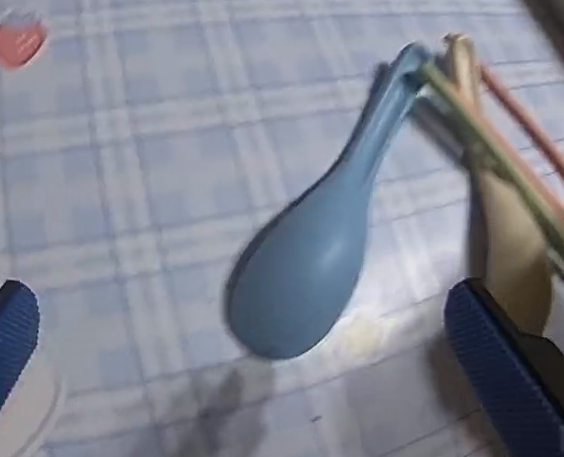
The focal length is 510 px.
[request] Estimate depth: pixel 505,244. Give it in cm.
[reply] 19.6 centimeters
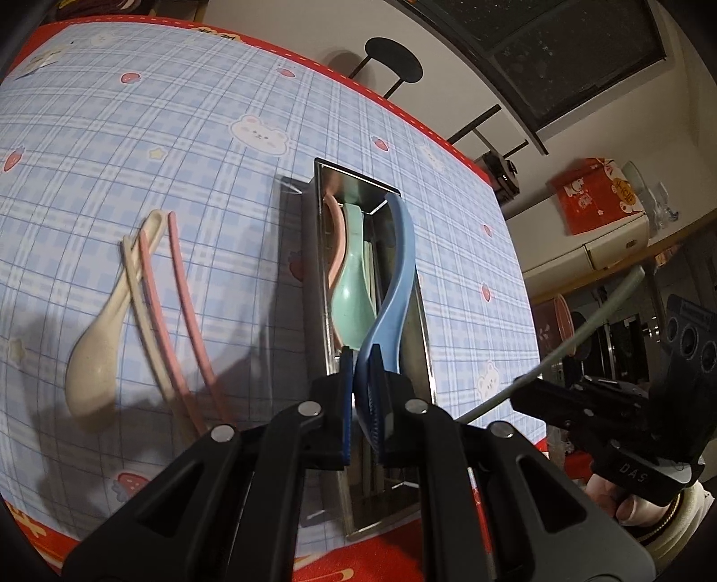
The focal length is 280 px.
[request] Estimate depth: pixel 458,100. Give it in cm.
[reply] 107.5 centimeters
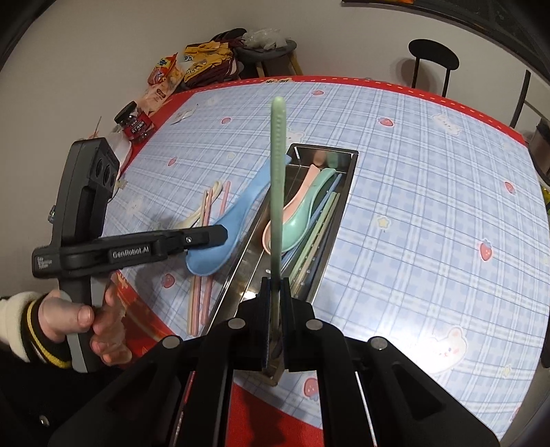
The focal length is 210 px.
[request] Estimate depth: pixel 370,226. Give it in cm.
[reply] 24.2 centimeters
